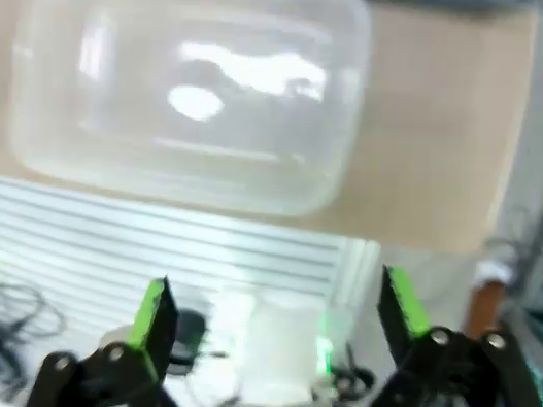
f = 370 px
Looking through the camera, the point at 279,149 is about 40.9 cm away.
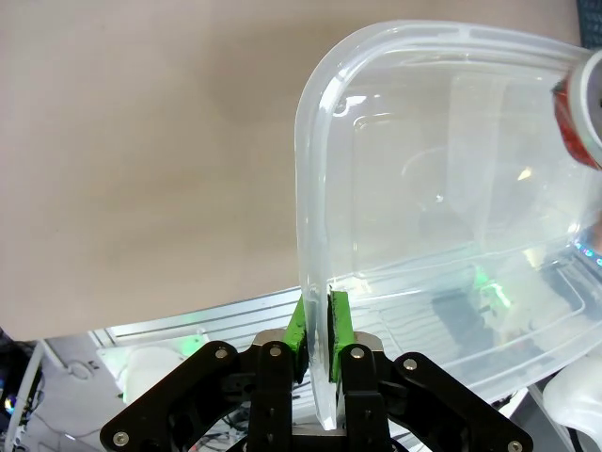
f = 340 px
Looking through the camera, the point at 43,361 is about 149.7 cm away.
